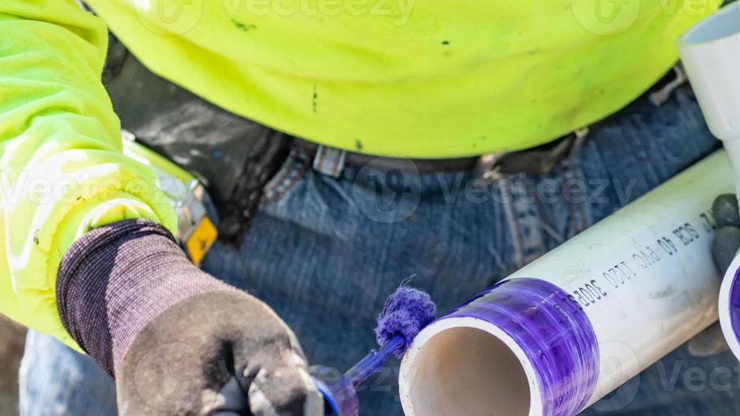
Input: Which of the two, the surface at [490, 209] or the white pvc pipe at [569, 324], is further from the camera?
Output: The surface at [490, 209], by depth.
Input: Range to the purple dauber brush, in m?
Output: 0.872 m from the camera.
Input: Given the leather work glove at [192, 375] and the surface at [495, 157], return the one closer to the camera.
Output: The leather work glove at [192, 375] is nearer.
